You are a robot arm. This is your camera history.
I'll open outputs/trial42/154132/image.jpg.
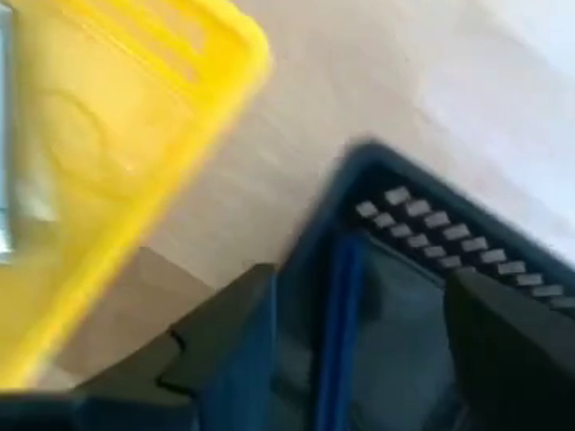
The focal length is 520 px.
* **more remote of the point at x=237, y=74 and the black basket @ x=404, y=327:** The black basket @ x=404, y=327
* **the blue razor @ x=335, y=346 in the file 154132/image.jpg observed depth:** 17.8cm
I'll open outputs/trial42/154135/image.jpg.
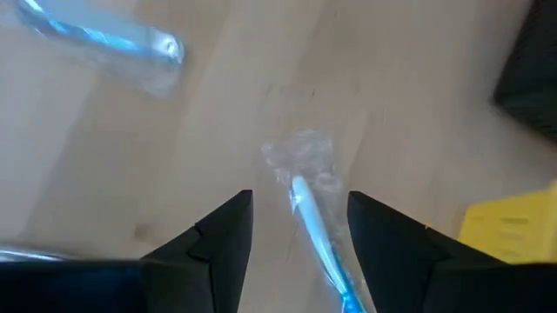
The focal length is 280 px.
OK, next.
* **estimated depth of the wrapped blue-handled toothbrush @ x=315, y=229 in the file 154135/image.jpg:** 14.9cm
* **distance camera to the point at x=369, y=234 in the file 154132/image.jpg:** 17.5cm
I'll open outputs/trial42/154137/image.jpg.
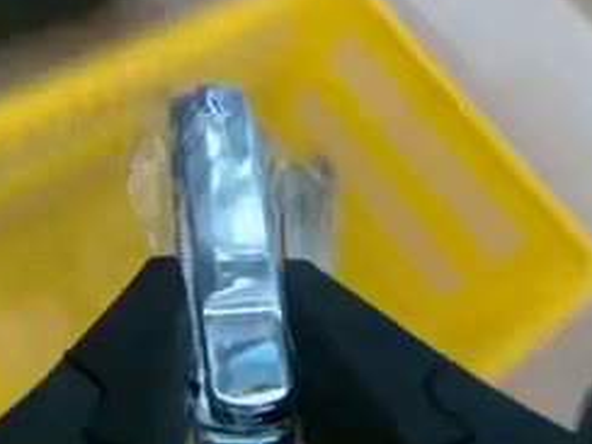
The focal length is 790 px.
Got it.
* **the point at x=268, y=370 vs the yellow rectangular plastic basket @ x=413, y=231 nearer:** The point at x=268, y=370
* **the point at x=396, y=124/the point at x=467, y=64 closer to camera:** The point at x=396, y=124
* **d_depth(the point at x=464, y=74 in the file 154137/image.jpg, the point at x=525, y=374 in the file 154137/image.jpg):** 4.9cm
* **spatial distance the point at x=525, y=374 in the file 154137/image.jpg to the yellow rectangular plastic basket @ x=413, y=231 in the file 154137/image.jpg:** 5.9cm
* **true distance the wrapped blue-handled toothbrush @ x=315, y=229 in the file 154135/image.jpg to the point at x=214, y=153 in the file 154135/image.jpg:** 6.7cm
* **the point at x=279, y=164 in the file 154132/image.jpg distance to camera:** 18.0cm
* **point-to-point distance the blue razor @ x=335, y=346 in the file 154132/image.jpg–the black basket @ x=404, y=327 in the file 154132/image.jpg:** 2.5cm
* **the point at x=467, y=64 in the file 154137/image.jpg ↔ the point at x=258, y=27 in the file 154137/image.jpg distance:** 12.2cm
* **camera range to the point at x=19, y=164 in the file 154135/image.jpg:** 13.4cm
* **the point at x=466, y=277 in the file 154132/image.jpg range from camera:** 9.6cm
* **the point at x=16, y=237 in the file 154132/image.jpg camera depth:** 16.6cm
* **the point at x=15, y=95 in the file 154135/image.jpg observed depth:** 13.7cm
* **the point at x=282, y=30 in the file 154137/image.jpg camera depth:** 22.9cm
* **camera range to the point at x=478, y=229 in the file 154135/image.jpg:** 14.1cm
